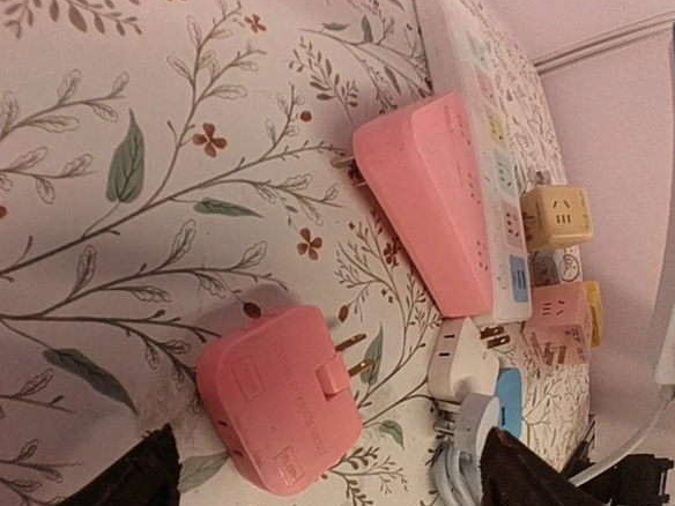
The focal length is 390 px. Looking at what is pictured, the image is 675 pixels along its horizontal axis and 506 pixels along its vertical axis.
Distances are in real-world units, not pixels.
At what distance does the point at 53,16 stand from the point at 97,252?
0.093m

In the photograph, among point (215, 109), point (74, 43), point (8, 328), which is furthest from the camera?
point (215, 109)

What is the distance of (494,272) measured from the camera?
24.1cm

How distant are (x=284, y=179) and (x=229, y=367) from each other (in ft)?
0.283

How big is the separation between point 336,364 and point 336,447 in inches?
1.35

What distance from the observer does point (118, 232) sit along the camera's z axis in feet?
0.378

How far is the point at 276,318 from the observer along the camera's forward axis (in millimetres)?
138

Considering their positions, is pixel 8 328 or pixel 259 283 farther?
pixel 259 283

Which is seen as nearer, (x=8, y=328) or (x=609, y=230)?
(x=8, y=328)

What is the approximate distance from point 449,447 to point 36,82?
0.884 feet

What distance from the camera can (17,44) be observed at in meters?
0.092

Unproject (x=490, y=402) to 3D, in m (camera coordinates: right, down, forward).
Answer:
(0.086, 0.084, 0.200)

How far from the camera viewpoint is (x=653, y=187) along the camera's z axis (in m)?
0.572

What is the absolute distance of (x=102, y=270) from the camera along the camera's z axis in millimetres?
110

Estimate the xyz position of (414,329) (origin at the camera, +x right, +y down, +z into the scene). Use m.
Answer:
(0.044, 0.044, 0.219)

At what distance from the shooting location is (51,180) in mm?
101

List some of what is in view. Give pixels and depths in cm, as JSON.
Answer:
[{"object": "pink plug", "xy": [281, 395], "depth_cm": 13.2}]

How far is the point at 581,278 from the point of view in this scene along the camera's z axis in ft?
1.975
